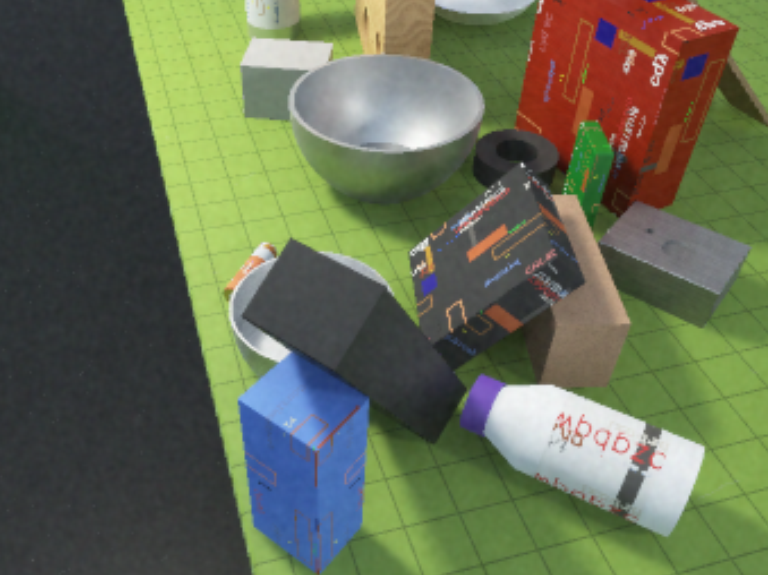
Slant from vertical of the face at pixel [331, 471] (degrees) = 0
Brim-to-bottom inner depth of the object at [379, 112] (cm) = 6.0
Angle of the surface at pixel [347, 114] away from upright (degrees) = 32
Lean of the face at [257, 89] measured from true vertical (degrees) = 0
